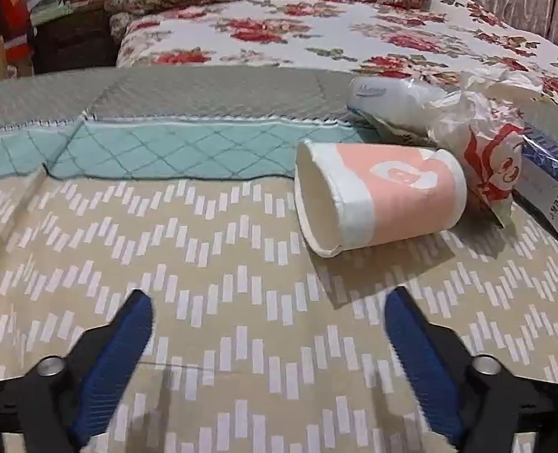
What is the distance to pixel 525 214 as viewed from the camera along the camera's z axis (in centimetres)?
22.6

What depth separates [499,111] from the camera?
0.533ft

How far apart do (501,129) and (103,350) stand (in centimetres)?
20.2

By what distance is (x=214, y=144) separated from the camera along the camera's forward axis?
26.3cm

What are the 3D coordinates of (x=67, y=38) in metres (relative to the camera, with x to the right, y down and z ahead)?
(-1.007, -0.881, 1.290)

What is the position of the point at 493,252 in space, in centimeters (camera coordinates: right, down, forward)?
(13.7, 1.8, 19.7)

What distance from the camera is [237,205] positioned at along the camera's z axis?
8.37 inches

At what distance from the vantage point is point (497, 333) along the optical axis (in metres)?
0.156

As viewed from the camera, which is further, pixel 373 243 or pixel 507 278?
pixel 507 278

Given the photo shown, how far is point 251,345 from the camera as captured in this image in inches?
5.90

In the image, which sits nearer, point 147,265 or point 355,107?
point 147,265

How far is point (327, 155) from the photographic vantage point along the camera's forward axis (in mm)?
175

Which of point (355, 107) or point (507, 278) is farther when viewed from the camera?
point (355, 107)

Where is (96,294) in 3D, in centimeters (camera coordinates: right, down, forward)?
(-9.0, 3.5, 15.8)

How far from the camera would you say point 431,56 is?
0.713 metres

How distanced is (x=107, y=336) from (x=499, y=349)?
0.574 ft

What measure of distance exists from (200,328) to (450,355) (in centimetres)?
11.0

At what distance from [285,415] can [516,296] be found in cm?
14.8

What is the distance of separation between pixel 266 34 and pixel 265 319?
0.777m

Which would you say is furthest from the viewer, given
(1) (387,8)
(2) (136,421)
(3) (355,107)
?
(1) (387,8)

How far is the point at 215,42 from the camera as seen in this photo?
27.49 inches

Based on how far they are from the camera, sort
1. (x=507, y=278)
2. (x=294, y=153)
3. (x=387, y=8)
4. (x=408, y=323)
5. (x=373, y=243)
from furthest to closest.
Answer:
(x=387, y=8), (x=294, y=153), (x=507, y=278), (x=373, y=243), (x=408, y=323)

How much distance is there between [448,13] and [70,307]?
1.531 meters
